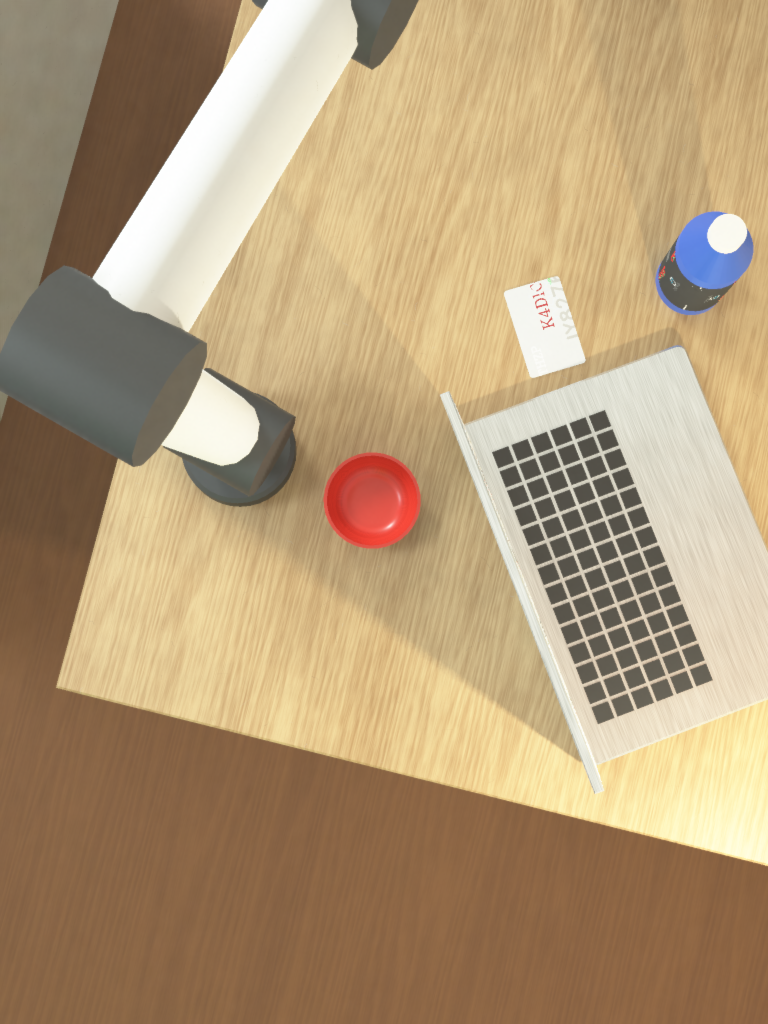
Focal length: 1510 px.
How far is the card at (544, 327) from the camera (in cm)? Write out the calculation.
Real size ≈ 8.6 cm
Edge pixels: (531, 284), (558, 370)
Size in pixels = sqrt((558 - 531)^2 + (370 - 284)^2) = 90 px
Distance = focal length * real size / size in pixels = 1510 * 8.6 / 90 = 144.3 cm
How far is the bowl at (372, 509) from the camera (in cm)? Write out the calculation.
Real size ≈ 8.7 cm
Edge pixels: (372, 452), (372, 548)
Size in pixels = 548 - 452 = 96 px
Distance = focal length * real size / size in pixels = 1510 * 8.7 / 96 = 136.8 cm
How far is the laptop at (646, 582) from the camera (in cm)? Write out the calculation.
Real size ≈ 32.9 cm
Edge pixels: (570, 385), (701, 724)
Size in pixels = sqrt((701 - 570)^2 + (724 - 385)^2) = 363 px
Distance = focal length * real size / size in pixels = 1510 * 32.9 / 363 = 136.9 cm
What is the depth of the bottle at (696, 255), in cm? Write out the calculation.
Real size ≈ 6.2 cm
Edge pixels: (676, 239), (732, 284)
Size in pixels = sqrt((732 - 676)^2 + (284 - 239)^2) = 72 px
Distance = focal length * real size / size in pixels = 1510 * 6.2 / 72 = 130.0 cm
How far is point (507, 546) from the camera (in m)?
1.172
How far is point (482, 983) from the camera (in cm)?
195.3
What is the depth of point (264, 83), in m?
0.870
